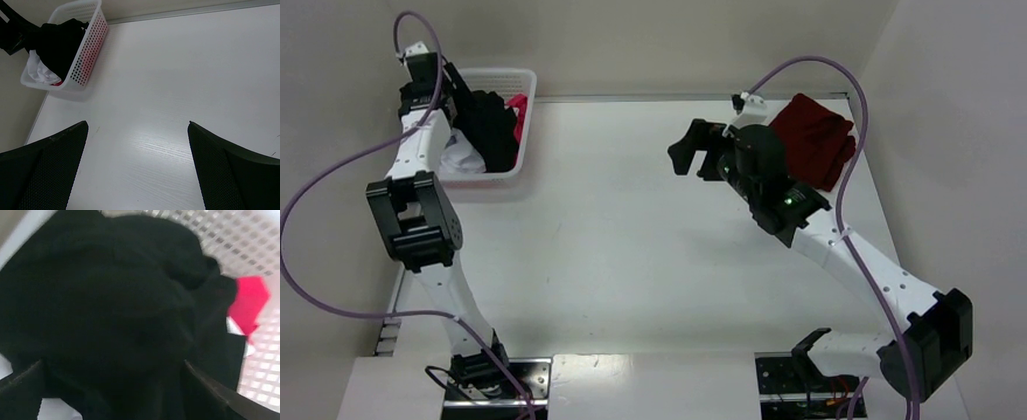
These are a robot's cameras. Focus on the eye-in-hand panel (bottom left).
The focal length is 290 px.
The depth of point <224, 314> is 24.7 cm.
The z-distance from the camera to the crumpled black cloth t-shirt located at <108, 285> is 17.1 cm.
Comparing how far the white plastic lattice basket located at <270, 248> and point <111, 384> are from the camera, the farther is the white plastic lattice basket located at <270, 248>.
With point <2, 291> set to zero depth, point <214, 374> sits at 6.4 cm.
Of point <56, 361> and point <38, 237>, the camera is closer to point <56, 361>.
